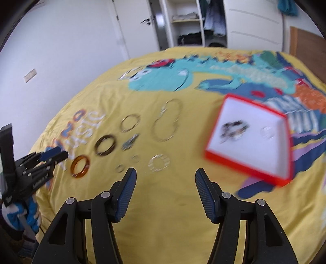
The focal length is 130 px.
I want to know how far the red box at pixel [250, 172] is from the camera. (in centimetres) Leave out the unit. 19.2
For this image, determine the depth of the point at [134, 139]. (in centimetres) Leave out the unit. 32.9
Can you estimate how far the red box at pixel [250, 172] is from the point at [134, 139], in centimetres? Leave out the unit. 28.6
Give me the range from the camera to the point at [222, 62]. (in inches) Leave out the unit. 23.5
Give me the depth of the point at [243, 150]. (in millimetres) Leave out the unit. 242
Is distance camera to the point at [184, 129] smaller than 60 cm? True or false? True
